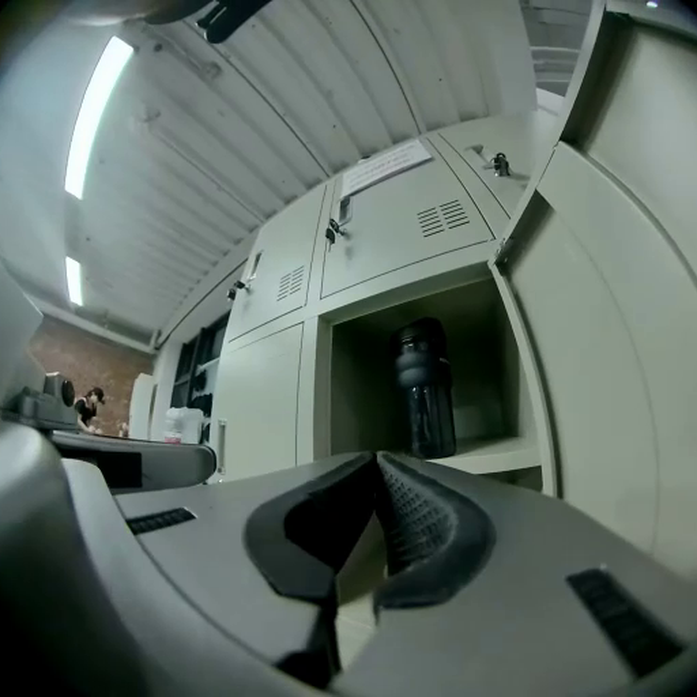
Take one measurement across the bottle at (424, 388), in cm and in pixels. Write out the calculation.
Real size ≈ 6.6 cm
Opposite edges: (405, 392), (450, 384)
Size in the image = √((450 − 405)² + (392 − 384)²) = 46 px
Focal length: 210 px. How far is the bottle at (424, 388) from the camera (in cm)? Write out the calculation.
Depth = focal length × real size / size in the image = 210 × 6.6 / 46 = 30.1 cm
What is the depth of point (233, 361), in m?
0.409
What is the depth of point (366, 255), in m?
0.313
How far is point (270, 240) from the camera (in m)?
0.538
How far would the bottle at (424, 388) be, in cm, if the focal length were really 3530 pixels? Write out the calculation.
Depth = focal length × real size / size in the image = 3530 × 6.6 / 46 = 506.5 cm
